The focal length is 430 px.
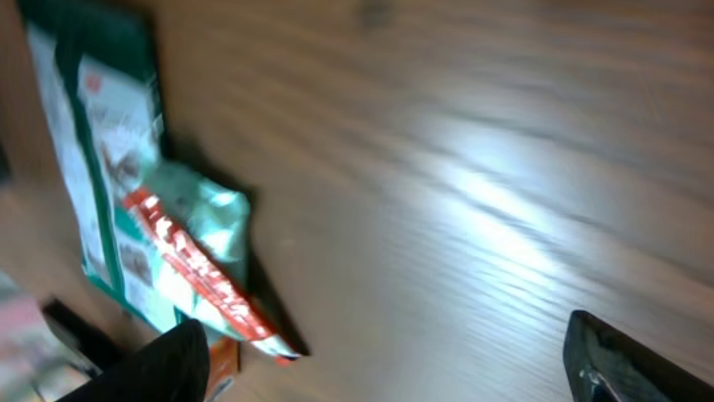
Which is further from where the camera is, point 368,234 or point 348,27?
point 368,234

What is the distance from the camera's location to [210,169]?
26.0cm

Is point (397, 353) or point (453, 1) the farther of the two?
point (397, 353)

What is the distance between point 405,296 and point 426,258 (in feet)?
0.100

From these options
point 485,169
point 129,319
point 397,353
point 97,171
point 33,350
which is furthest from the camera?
point 33,350

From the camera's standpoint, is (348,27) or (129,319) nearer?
(348,27)

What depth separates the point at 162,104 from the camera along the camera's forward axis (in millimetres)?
254

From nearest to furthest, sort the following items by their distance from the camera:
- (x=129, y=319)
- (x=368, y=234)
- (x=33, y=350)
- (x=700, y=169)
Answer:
1. (x=700, y=169)
2. (x=368, y=234)
3. (x=129, y=319)
4. (x=33, y=350)

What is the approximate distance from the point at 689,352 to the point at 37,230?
0.614 metres

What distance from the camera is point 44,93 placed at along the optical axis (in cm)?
30.8

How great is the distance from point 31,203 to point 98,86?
307 mm

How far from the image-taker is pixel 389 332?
0.774 feet

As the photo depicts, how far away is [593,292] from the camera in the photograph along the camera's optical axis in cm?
15.7

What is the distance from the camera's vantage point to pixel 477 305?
192mm

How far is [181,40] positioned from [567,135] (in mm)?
190

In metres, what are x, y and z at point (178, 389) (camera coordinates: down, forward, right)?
(0.037, 0.086, -0.035)

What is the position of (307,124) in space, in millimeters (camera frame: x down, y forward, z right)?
(-35, 199, -23)

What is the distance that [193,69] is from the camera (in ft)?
0.745

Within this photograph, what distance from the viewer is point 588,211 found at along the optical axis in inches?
5.67

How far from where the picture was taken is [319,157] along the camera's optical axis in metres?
0.205

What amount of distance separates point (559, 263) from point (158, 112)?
0.738ft

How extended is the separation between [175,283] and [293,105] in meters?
0.157

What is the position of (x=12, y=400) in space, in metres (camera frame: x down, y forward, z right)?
(0.453, 1.017, -0.781)
